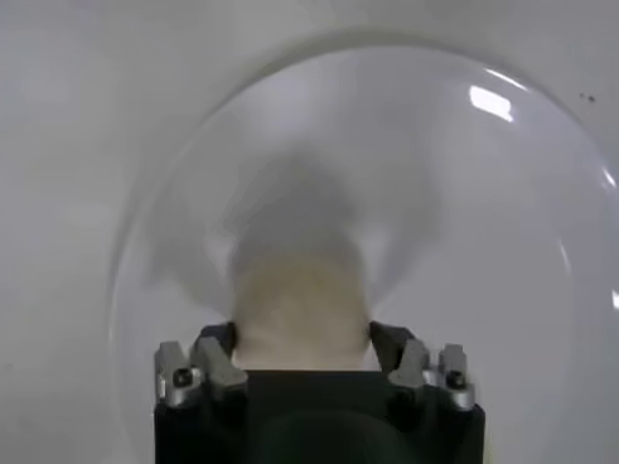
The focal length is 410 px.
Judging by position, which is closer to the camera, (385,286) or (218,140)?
(218,140)

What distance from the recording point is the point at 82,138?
0.228 metres

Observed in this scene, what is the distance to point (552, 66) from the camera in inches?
10.60

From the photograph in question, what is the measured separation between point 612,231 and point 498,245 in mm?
66

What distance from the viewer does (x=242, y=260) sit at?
9.15 inches

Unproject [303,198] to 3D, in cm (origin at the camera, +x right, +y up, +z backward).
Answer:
(-0.4, 1.9, -23.8)

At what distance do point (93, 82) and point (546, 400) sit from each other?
33.2cm

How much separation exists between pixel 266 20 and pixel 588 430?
314mm

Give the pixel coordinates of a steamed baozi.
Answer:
(298,305)

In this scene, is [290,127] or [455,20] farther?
[455,20]

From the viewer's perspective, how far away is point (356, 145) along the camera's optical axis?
0.787 feet

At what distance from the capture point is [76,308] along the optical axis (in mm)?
227

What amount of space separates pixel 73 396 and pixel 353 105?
230 mm

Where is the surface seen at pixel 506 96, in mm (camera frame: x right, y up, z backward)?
(112, 78, -243)

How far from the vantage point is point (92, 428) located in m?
0.228

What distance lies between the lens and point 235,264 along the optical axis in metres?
0.231

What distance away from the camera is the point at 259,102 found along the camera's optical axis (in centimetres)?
22.1
